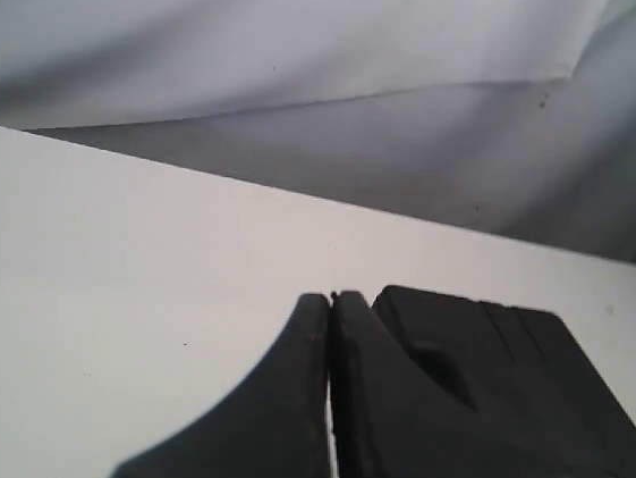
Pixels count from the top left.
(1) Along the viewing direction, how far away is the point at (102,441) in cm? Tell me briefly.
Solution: The camera is 39.3 cm from the point at (102,441).
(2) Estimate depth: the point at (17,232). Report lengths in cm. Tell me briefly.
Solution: 50.9 cm from the camera.
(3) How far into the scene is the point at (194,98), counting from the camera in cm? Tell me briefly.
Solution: Somewhere near 82.9 cm.
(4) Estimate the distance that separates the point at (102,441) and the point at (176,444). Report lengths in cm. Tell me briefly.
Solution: My estimate is 37.1 cm.
